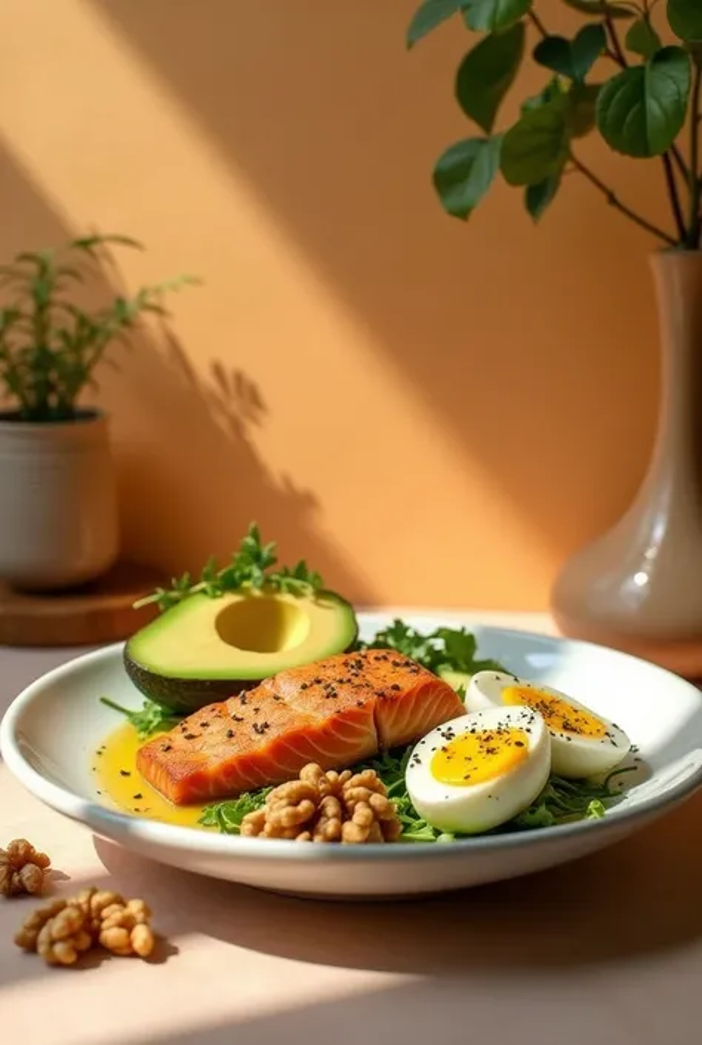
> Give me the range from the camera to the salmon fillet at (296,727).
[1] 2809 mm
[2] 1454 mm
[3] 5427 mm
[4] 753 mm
4
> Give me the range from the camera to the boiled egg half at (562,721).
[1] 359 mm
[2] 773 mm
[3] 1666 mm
2
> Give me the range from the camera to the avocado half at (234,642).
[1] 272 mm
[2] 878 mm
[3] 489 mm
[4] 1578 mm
2
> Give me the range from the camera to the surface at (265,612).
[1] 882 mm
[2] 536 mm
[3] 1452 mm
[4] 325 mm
1
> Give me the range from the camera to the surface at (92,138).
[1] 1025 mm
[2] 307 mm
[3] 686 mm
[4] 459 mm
1
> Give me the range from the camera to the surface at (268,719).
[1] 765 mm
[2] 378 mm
1
